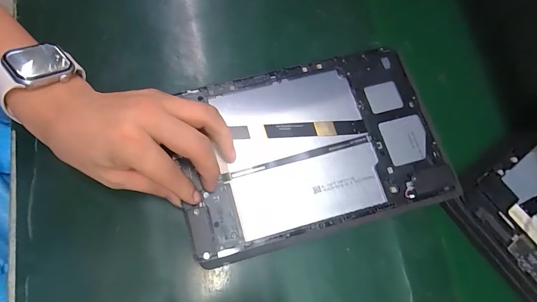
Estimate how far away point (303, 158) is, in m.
0.273
